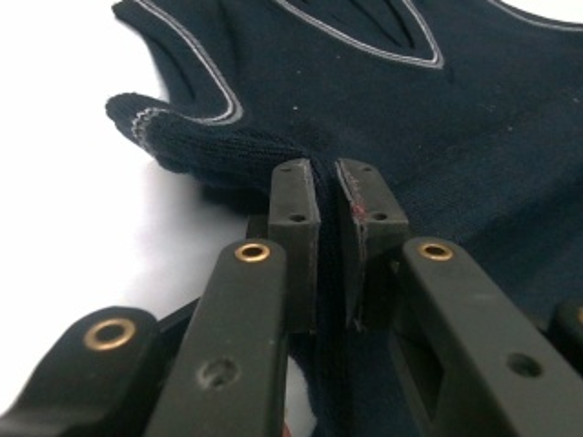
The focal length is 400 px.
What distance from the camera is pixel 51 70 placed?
0.718ft

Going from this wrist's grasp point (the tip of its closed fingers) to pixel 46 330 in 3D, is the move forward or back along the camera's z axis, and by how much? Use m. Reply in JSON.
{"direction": "forward", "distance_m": 0.030}

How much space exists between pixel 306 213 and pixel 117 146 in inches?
5.56

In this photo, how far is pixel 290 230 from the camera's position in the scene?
0.085 metres

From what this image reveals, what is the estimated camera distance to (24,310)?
0.459 feet

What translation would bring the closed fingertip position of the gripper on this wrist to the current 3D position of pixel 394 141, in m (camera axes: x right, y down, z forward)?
(0.049, -0.038, 0.106)

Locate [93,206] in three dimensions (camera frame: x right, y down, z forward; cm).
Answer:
(-8.4, -0.5, 17.1)

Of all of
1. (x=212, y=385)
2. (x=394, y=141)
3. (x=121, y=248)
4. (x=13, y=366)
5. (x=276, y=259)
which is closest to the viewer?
(x=212, y=385)

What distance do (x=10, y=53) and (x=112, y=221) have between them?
132mm

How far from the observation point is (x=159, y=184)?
7.28 inches

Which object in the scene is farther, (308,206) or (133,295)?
(133,295)

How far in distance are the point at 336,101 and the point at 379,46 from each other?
78mm

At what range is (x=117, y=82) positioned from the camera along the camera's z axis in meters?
0.223

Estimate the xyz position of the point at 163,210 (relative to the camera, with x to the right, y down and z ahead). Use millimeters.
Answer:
(-57, -4, 177)

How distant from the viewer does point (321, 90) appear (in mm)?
233

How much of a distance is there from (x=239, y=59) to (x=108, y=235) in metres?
0.139

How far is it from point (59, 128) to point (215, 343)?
18.2 centimetres

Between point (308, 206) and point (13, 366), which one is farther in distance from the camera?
point (13, 366)

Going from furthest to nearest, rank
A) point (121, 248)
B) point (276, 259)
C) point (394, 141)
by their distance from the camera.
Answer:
point (394, 141), point (121, 248), point (276, 259)

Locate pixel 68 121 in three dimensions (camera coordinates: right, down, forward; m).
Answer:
(-0.111, -0.049, 0.198)

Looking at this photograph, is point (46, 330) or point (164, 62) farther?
point (164, 62)

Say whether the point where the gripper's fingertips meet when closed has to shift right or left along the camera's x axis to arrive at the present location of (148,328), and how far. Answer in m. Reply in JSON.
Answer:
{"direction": "left", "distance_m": 0.029}

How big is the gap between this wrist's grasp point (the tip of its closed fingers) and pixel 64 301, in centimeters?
10.3

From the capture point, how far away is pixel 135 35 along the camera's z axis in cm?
25.6

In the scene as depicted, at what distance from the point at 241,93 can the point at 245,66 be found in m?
0.027

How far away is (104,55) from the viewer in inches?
9.28

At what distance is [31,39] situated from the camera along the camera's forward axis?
232 mm
